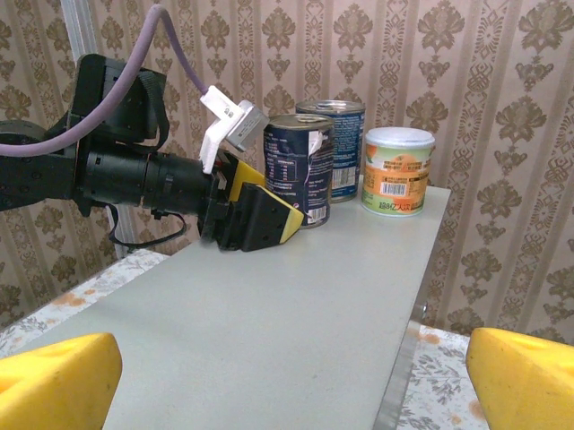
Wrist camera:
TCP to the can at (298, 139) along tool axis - 10.2 in.
